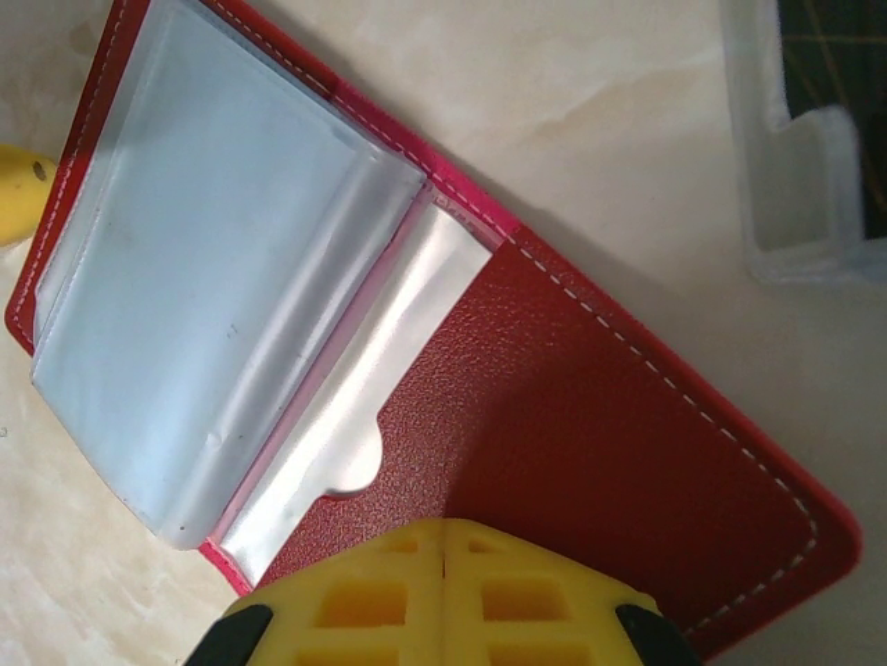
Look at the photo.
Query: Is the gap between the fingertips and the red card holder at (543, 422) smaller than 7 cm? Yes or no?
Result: yes
